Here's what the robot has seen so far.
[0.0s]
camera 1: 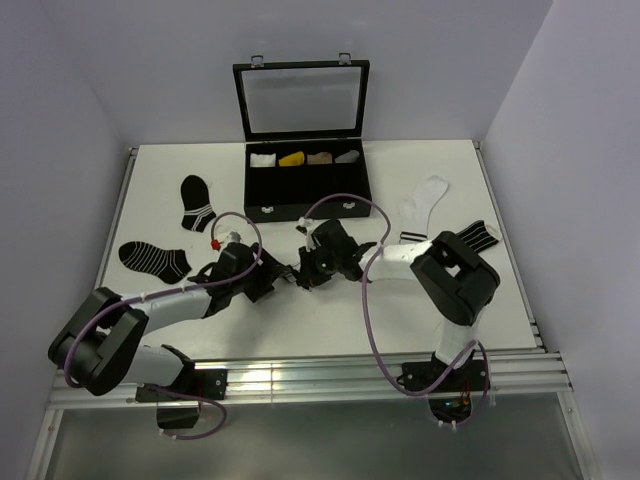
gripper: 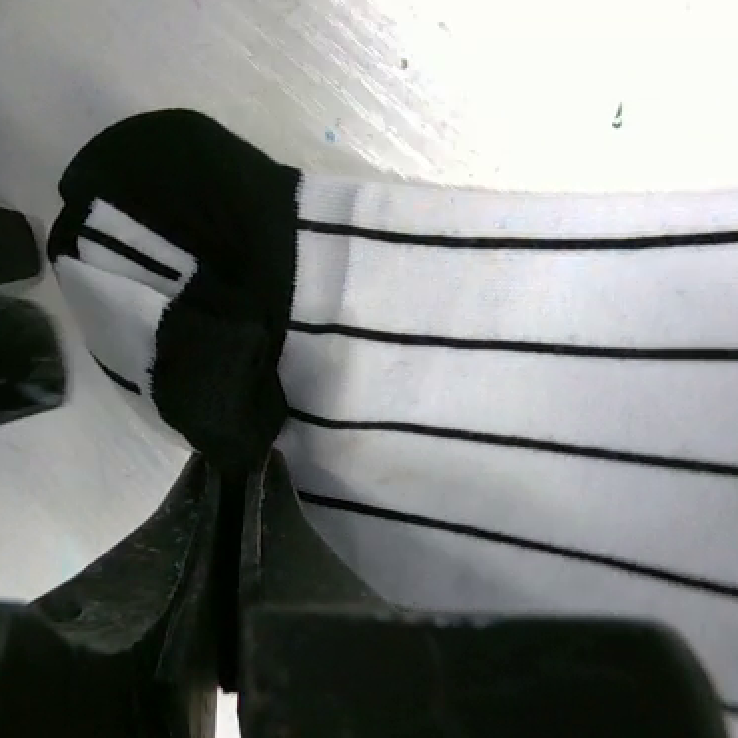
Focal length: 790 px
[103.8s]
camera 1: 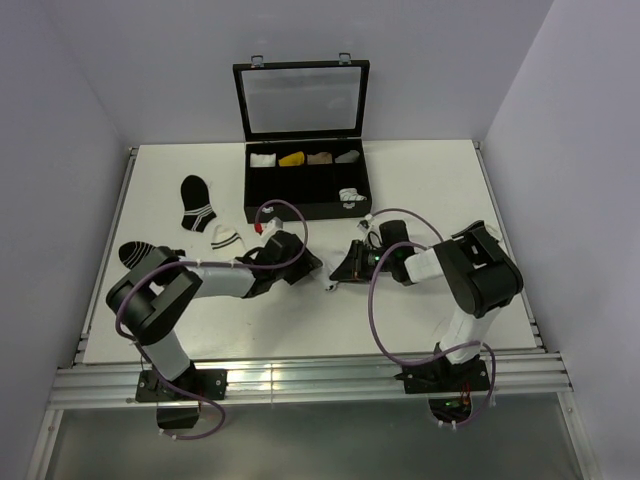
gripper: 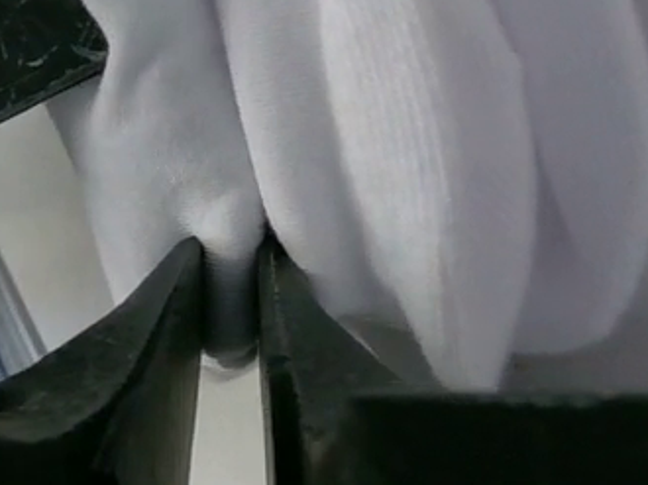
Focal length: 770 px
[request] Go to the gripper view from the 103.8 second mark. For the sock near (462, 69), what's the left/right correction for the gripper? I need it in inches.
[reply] Right 1.2 in.
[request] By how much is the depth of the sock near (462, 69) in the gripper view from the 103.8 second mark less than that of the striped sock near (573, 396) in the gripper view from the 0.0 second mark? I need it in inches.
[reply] 1.4 in.
